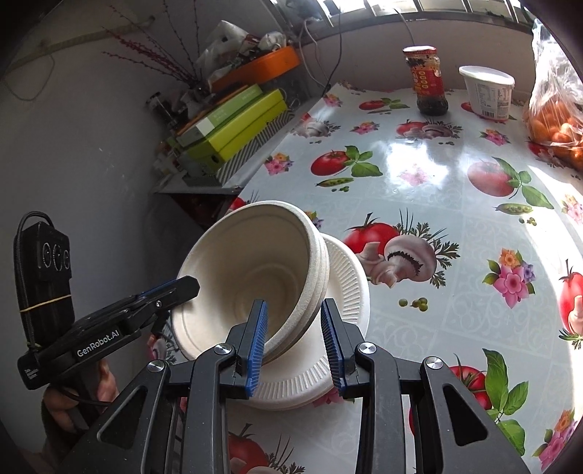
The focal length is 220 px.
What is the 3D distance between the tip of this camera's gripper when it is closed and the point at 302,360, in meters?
0.055

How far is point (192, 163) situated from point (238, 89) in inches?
10.13

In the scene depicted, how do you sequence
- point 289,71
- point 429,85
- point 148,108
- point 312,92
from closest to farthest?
point 429,85
point 289,71
point 312,92
point 148,108

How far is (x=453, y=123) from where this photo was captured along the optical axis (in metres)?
0.270

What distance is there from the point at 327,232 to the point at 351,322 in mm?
125

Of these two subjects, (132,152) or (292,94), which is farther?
(132,152)

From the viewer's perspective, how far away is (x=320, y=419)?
0.459ft

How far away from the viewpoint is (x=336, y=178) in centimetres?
30.9

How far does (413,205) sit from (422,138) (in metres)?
0.158

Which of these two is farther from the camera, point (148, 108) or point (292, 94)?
point (148, 108)

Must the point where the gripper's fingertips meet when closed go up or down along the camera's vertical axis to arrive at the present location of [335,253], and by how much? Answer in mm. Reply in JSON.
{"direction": "up", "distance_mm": 31}

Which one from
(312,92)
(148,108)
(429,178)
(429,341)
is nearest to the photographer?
(429,341)

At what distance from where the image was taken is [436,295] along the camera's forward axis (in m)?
0.158

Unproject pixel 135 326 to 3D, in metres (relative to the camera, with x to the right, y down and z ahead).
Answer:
(-0.096, 0.048, 0.107)

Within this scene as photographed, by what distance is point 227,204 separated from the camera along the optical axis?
934 mm

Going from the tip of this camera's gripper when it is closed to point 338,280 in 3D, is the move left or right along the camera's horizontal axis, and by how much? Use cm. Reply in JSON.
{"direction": "right", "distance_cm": 3.9}

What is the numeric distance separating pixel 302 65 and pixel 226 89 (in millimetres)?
258

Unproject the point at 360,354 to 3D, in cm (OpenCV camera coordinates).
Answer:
(2.6, 4.0, 7.5)

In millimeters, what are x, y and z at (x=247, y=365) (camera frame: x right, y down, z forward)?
(-16, 43, 73)

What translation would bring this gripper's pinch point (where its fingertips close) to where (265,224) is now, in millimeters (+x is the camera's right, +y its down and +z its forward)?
(-22, -55, 53)

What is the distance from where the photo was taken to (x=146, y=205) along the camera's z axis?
0.892 m

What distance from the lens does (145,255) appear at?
92.9 cm

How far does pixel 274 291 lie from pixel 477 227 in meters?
0.209

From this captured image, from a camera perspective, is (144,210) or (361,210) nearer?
(361,210)

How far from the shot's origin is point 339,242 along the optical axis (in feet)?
0.669

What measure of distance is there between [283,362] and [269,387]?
0.96 inches

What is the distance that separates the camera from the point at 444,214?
195mm
